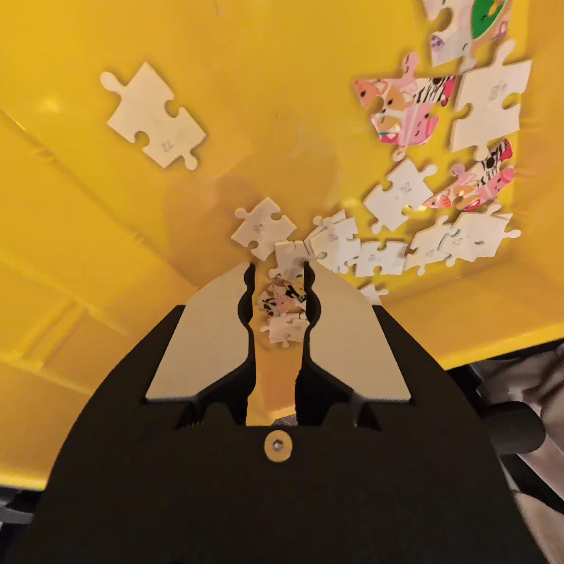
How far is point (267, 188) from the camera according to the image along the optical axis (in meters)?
0.12

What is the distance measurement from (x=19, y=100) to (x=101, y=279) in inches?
2.83

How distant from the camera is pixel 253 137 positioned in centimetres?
10.1

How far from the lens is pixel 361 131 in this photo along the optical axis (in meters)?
0.10

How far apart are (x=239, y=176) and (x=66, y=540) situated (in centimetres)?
11.7

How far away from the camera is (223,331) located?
8.2 centimetres

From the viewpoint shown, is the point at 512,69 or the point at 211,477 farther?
the point at 512,69

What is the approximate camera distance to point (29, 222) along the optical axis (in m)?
0.09

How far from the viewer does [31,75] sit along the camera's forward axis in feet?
0.28

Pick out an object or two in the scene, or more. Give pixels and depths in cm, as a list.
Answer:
- yellow bin [91, 244]: 10.5 cm

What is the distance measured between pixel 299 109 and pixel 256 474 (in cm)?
11.9

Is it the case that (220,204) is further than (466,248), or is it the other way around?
(466,248)

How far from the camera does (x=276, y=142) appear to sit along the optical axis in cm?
10.3

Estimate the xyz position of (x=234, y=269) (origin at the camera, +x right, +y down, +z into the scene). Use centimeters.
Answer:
(-2.3, -0.6, 11.6)

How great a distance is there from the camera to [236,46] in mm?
84

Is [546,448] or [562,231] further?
[546,448]

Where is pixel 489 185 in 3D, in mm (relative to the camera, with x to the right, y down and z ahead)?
(102, -48, 116)

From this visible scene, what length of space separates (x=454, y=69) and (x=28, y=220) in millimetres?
170
